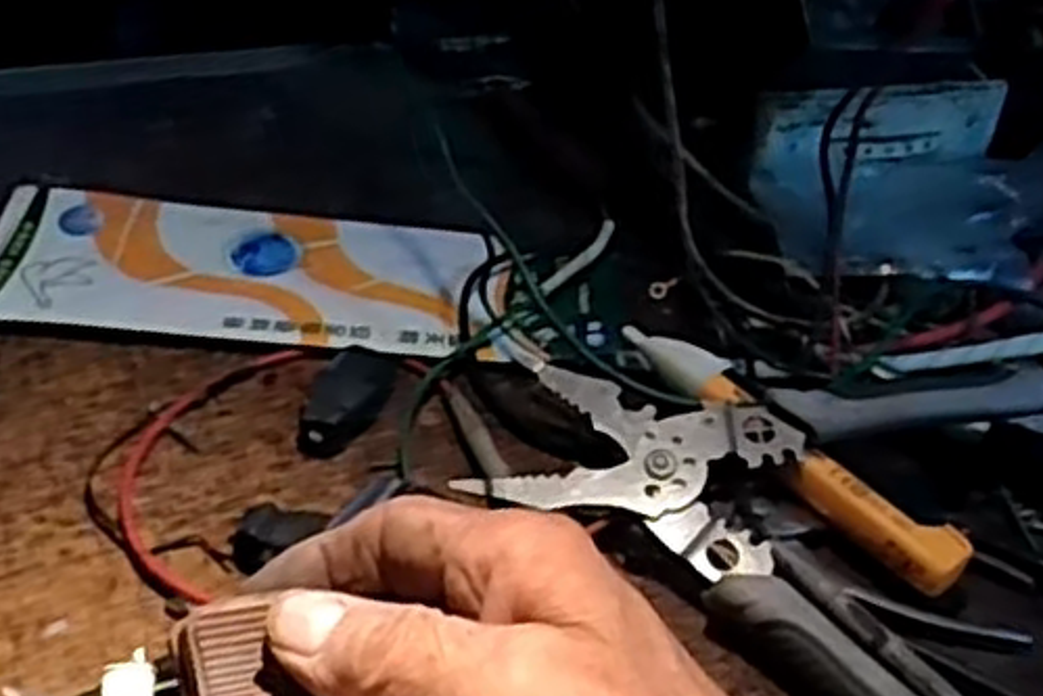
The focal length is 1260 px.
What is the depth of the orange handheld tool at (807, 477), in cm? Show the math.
Edges: (623, 331), (962, 577)
Physical span parallel to the image plane ≈ 14.7 cm
Span in pixels = √((962 − 623)² + (577 − 331)²) = 419 px
Depth = focal length × physical span ÷ span in pixels = 1260 × 14.7 ÷ 419 = 44.2 cm
